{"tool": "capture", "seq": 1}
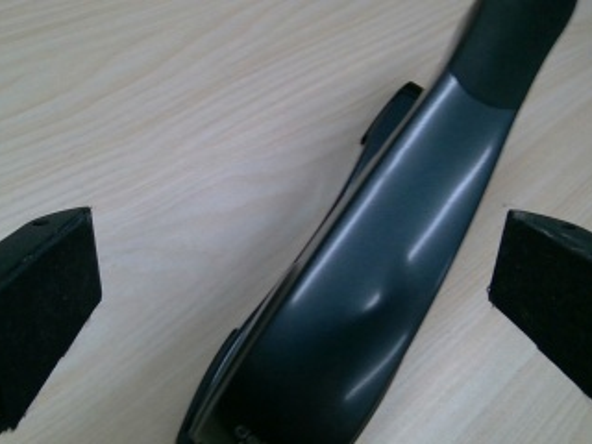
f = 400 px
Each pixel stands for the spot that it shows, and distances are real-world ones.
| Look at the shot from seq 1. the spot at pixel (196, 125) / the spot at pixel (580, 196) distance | 24 cm. |
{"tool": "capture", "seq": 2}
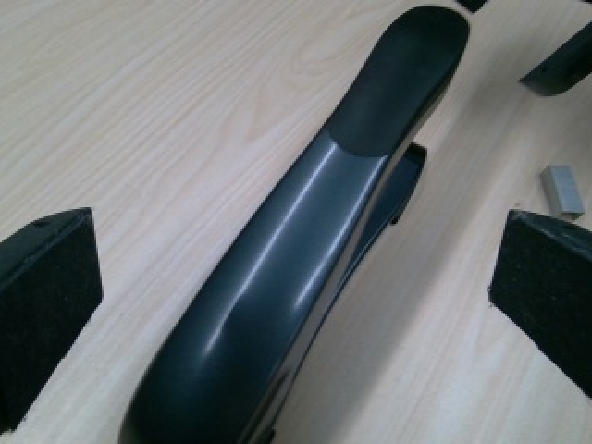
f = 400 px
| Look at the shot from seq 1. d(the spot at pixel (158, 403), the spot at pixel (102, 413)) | 2 cm. |
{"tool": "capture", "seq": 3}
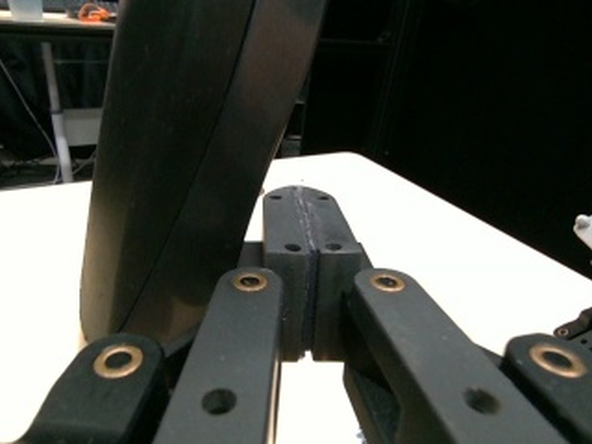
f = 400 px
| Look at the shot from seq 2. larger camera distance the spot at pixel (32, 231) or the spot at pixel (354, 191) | The spot at pixel (354, 191). |
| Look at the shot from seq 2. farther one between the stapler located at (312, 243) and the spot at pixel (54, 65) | The spot at pixel (54, 65). |
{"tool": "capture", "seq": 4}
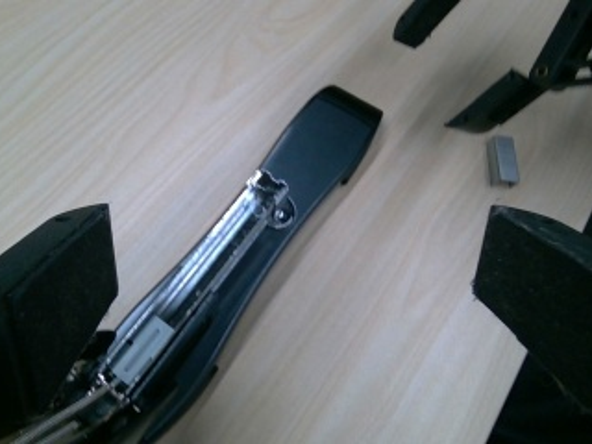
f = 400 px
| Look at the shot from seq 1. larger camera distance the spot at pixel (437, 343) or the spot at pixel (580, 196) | The spot at pixel (580, 196). |
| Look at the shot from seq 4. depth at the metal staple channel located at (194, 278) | 18 cm. |
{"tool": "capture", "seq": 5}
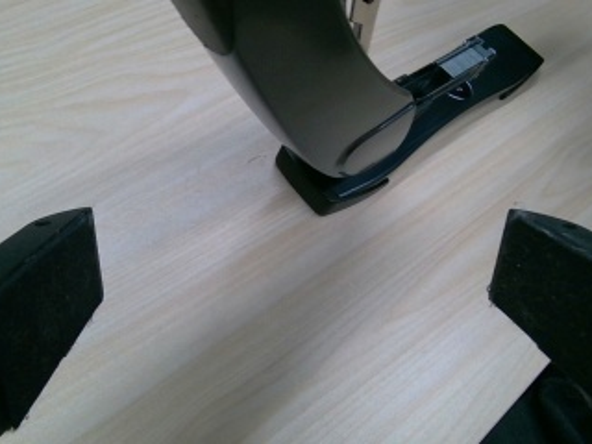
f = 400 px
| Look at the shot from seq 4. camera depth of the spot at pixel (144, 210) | 23 cm. |
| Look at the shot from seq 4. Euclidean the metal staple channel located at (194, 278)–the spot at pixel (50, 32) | 24 cm. |
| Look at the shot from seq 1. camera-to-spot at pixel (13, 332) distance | 6 cm. |
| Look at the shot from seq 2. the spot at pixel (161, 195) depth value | 24 cm. |
